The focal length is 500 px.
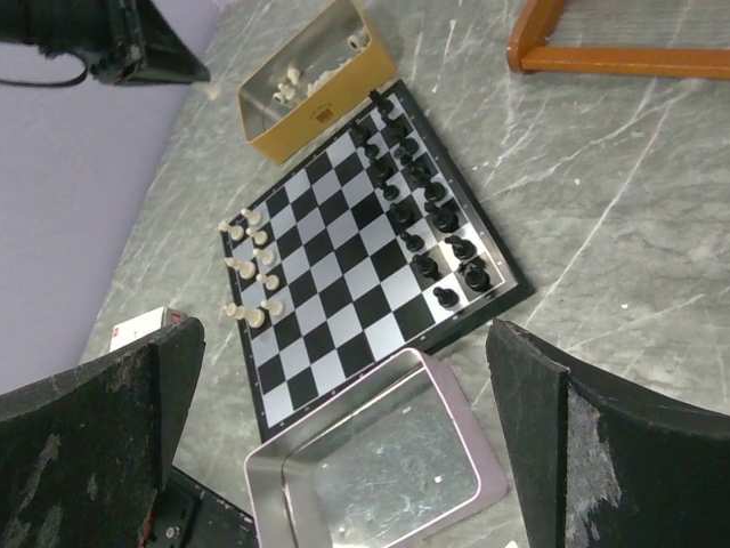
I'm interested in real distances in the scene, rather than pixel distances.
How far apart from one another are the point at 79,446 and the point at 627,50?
0.441 m

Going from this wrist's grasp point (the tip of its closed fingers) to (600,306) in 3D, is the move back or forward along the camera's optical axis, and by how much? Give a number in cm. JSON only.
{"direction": "forward", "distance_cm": 20.1}

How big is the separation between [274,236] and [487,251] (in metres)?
0.253

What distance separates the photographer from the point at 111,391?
0.097 metres

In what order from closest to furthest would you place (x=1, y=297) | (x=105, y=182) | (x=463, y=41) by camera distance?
1. (x=463, y=41)
2. (x=1, y=297)
3. (x=105, y=182)

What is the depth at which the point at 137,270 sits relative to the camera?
2.407ft

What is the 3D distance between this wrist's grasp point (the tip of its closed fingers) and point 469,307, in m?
0.255

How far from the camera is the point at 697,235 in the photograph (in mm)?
330

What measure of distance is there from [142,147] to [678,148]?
75.3cm

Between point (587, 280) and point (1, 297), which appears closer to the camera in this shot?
point (587, 280)

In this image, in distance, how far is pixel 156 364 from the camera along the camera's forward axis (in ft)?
0.386

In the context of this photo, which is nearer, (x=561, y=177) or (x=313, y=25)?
(x=561, y=177)

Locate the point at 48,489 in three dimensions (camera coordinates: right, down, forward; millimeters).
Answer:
(-51, 34, 78)

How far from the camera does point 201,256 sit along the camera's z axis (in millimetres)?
649

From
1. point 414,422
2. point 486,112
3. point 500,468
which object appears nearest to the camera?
point 500,468

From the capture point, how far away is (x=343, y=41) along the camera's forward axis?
0.626 meters

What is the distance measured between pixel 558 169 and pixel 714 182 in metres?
0.108

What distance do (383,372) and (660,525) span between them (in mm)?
330

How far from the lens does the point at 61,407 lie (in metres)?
0.082

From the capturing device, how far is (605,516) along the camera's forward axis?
77 mm

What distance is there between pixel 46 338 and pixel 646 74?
0.809 meters

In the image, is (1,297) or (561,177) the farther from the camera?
(1,297)

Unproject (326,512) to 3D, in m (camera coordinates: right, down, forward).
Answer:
(-0.032, 0.200, 0.415)

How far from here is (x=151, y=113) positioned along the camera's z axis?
2.662 feet

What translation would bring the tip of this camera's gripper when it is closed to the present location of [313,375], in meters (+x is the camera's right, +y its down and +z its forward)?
(-0.041, 0.075, 0.306)

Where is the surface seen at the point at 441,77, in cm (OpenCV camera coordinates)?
(8.0, -20.4, 51.2)

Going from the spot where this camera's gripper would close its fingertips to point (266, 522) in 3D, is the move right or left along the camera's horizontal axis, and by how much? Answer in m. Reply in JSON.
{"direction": "left", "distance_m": 0.074}
